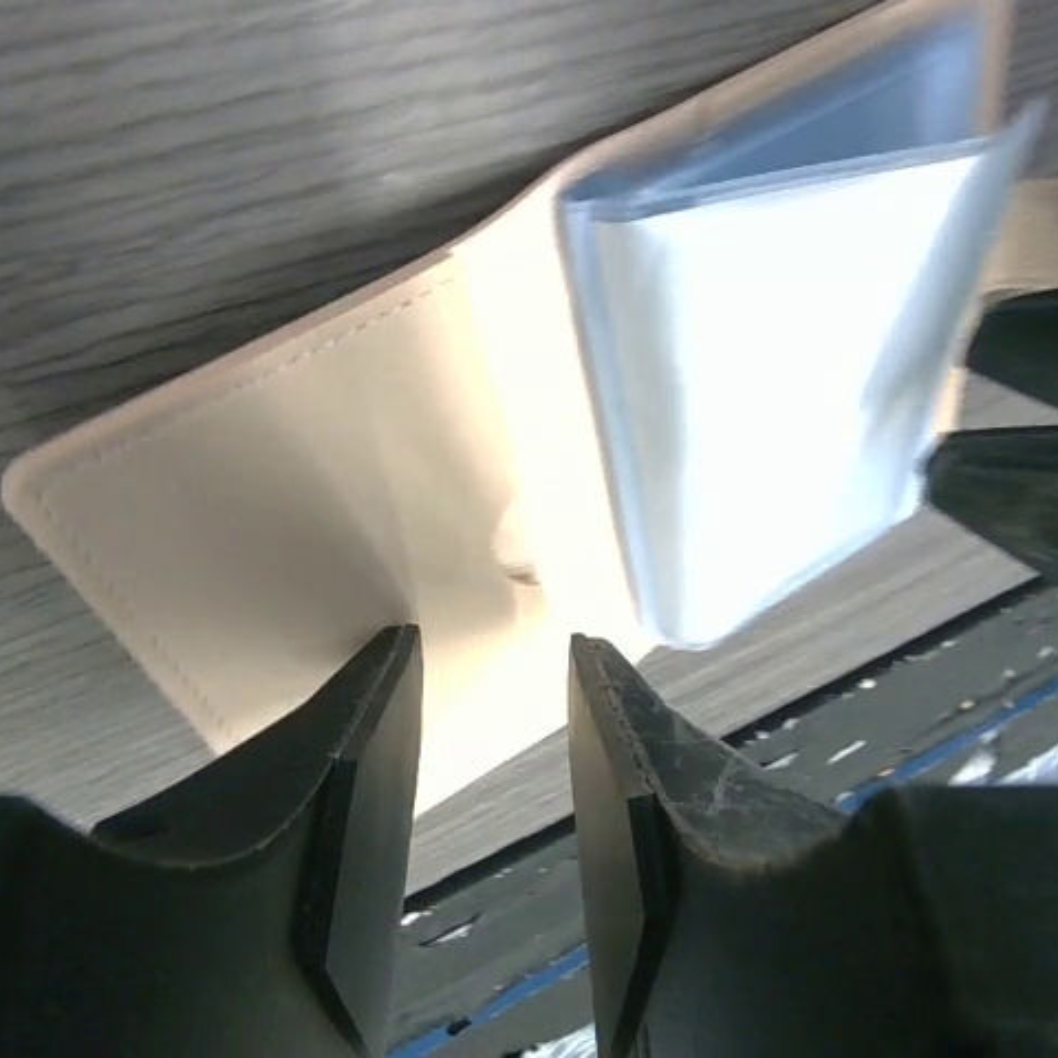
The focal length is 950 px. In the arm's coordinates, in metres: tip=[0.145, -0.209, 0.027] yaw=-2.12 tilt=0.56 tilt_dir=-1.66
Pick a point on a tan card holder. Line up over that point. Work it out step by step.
Tan card holder: at (333, 490)
Spot straight below the gripper: (449, 601)
Error right in the image ~ -0.017 m
Error up in the image ~ 0.028 m
Image right, in the arm's axes = (cos(yaw), sin(yaw)) = (cos(-2.12), sin(-2.12)) = (-0.522, -0.853)
Image up, in the arm's axes = (-sin(yaw), cos(yaw)) = (0.853, -0.522)
Move = error right * image right + error up * image up = -0.017 * (-0.522, -0.853) + 0.028 * (0.853, -0.522) = (0.033, 0.000) m
Target = tip + move = (0.145, -0.209) + (0.033, 0.000) = (0.178, -0.209) m
Distance to move = sqrt(0.033**2 + 0.000**2) = 0.033 m
Already lined up (within 0.02 m)? 0.033 >= 0.02, so no
